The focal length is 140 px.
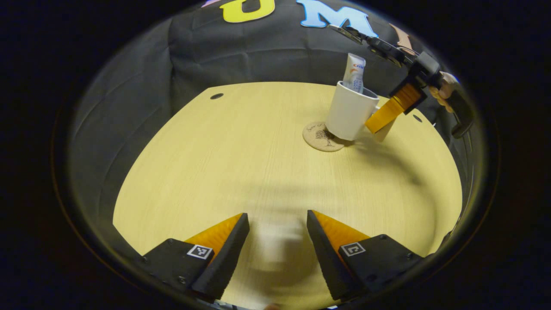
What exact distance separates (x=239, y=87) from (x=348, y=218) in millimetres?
676

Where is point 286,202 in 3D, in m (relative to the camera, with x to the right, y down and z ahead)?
(0.019, 0.078, 0.204)

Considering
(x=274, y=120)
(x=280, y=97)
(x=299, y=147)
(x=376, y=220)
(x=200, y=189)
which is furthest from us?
(x=280, y=97)

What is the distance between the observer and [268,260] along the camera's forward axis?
0.458 feet

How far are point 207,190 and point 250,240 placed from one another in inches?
5.02

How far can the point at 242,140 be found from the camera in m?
0.306

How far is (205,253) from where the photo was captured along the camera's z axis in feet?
0.198

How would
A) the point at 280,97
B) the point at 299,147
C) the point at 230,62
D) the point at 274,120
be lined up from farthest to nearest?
the point at 230,62 → the point at 280,97 → the point at 274,120 → the point at 299,147

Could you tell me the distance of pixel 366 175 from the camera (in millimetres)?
221

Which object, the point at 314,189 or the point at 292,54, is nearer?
the point at 314,189

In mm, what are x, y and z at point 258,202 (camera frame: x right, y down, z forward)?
(-25, 79, 207)

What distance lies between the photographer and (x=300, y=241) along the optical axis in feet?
0.513

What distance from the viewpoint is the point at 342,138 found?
0.251 metres

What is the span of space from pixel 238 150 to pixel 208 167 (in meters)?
0.075

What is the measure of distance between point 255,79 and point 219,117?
41.6 centimetres

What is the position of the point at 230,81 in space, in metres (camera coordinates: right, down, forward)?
(-0.252, -0.495, 0.643)

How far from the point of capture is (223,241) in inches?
3.42

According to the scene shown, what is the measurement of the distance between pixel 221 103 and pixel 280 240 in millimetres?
502

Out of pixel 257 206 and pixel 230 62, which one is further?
pixel 230 62

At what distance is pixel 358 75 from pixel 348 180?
0.695 ft

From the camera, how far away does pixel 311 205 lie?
0.646ft

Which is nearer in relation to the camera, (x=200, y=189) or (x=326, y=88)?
(x=200, y=189)

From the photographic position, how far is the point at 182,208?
198mm
